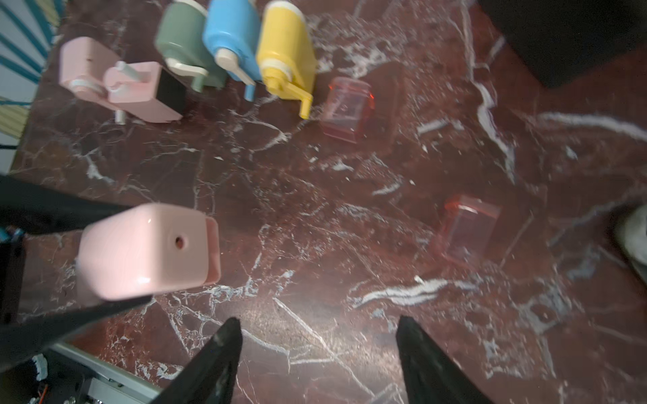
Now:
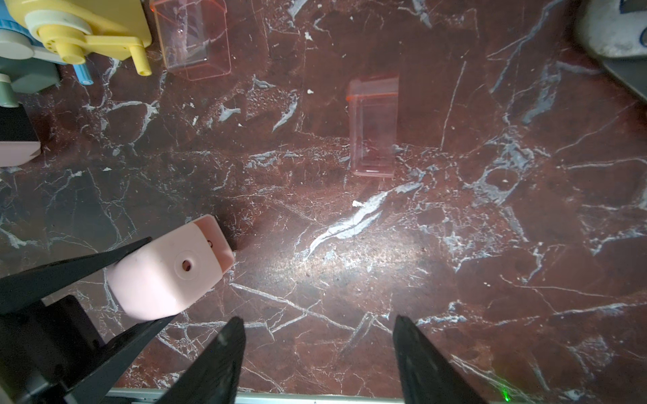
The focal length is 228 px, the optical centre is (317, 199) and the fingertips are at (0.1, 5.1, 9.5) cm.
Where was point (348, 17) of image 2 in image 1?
[457, 151]
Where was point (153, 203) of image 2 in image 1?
[242, 200]
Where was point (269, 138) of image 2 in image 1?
[366, 198]
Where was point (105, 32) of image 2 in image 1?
[296, 84]
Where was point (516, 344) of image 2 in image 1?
out of view
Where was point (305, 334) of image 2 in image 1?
[323, 380]
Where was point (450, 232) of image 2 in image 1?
[490, 339]
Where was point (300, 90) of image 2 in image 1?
[404, 178]
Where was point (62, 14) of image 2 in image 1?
[287, 67]
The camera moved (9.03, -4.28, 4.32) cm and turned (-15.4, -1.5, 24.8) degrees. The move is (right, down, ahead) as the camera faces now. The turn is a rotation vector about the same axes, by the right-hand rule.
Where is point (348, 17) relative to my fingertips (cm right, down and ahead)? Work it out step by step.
In image 1: (457, 151)
Lens distortion: small
Corrected for the turn = (457, 151) rotated by (15.4, 1.5, -24.8) degrees = (433, 14)
Shift in x = 433 - 348 = 85 px
Pixels from centre = 433 - 317 = 116 px
Depth = (focal length · move right - pixels from centre · move ahead) / shift = (228 · 9.03 - 116 · 4.32) / 85 = (2058.84 - 501.12) / 85 = 1557.72 / 85 = 18.3 cm
Right of the camera ≈ 2.5 cm
Down from the camera ≈ -13.6 cm
From the fingertips = (right, down, depth) - fingertips = (2.5, -13.6, 18.3) - (0.1, 5.1, 9.5) = (2.4, -18.7, 8.8) cm
Is that point where the fingertips would close? no
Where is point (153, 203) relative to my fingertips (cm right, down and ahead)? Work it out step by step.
In image 1: (242, 200)
Lens distortion: small
Corrected for the turn = (242, 200) rotated by (15.4, 1.5, -24.8) degrees = (241, 171)
Shift in x = 241 - 153 = 88 px
Pixels from centre = 241 - 317 = -76 px
Depth = (focal length · move right - pixels from centre · move ahead) / shift = (228 · 9.03 - (-76) · 4.32) / 88 = (2058.84 - (-328.32)) / 88 = 2387.16 / 88 = 27.1 cm
Right of the camera = (x - centre x) · depth / focal length = (153 - 317) · 27.1 / 228 = -19.5 cm
Down from the camera = (y - centre y) · depth / focal length = (203 - 199) · 27.1 / 228 = 0.5 cm
From the fingertips = (right, down, depth) - fingertips = (-19.5, 0.5, 27.1) - (0.1, 5.1, 9.5) = (-19.6, -4.6, 17.6) cm
Is that point where the fingertips would close? no
